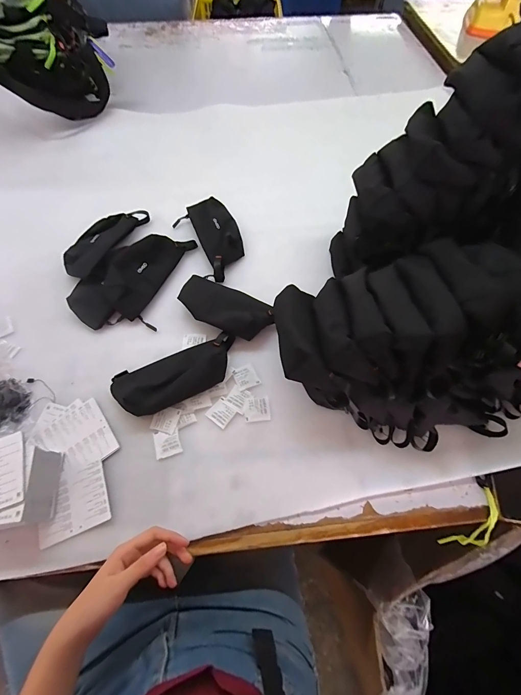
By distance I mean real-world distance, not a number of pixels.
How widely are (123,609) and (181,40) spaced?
1.822 m

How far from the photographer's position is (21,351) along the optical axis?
1.833ft

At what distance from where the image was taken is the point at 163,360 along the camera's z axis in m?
0.534

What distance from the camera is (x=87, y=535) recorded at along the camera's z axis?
0.429 m

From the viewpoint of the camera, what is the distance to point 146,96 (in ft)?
4.196

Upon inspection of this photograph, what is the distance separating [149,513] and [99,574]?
0.087 m

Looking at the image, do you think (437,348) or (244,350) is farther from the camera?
(244,350)

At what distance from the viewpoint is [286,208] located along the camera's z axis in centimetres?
73.6

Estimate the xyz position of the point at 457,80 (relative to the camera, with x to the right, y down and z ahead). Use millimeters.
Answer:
(289, -391, 454)

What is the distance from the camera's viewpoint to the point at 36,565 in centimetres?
42.0

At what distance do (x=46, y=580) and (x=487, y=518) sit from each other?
64.9 cm

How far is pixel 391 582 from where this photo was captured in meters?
0.544

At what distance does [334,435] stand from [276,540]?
0.172 metres

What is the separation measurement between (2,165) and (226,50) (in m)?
0.953

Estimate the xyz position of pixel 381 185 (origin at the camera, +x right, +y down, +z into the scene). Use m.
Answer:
(0.201, -0.268, 0.511)

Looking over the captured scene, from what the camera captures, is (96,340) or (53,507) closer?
(53,507)

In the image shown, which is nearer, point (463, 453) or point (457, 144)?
point (457, 144)

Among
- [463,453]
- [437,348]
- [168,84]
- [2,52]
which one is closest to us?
[437,348]

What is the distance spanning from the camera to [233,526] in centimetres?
43.4

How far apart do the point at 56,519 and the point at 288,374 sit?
38.5 centimetres

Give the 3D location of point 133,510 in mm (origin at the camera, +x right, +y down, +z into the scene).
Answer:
(-181, 232, 440)

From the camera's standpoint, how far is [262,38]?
3.995ft

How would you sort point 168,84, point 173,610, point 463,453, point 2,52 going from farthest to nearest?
point 168,84
point 2,52
point 463,453
point 173,610
